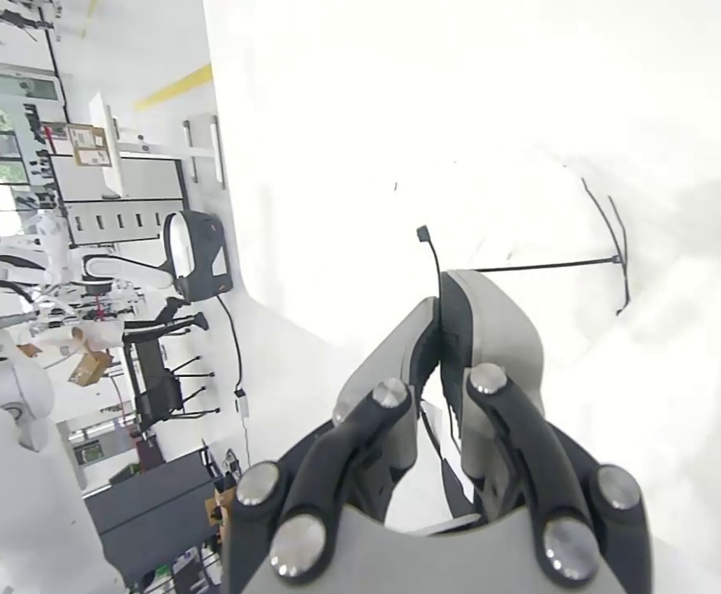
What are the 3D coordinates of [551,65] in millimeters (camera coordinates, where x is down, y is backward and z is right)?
(-139, -193, 114)

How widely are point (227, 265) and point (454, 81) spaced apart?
300.3cm

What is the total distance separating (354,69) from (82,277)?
3073mm

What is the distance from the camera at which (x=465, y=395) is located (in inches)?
3.35

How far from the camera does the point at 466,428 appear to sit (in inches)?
3.46

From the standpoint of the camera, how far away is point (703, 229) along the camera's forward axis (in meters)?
0.14

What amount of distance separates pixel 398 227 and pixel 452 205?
7.3 centimetres

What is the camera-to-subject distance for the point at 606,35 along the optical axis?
6.50 inches

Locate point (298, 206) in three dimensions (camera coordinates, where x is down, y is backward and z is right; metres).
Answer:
(-0.121, -0.506, -0.075)

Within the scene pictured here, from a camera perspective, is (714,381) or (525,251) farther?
(525,251)

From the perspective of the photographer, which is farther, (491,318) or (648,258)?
(648,258)

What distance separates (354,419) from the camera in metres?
0.08

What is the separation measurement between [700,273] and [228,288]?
10.585 feet

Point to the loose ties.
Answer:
(547, 265)

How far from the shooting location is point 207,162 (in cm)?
296.2

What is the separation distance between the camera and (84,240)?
3.14 m

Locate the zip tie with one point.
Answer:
[422, 234]

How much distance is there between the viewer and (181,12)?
2.75m

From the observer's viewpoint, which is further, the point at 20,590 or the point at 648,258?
the point at 20,590
